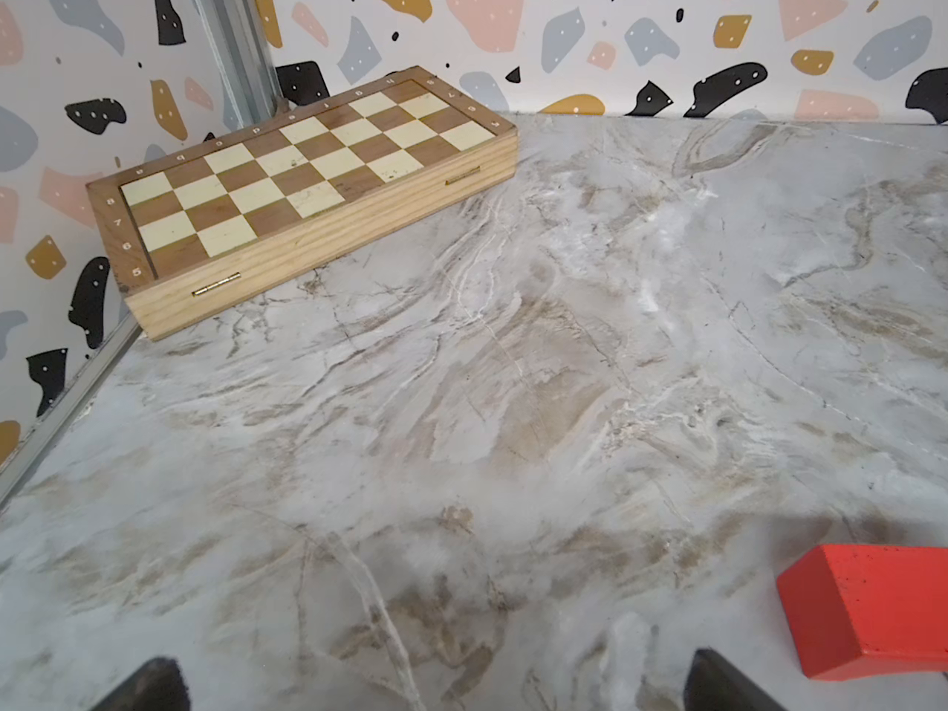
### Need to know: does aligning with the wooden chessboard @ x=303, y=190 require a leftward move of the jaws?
yep

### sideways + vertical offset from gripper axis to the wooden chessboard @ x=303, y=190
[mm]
left by 75; up by 56

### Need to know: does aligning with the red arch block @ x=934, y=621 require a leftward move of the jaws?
nope

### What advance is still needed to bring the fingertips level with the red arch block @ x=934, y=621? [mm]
27

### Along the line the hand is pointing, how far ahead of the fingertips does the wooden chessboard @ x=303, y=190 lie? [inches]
9.4

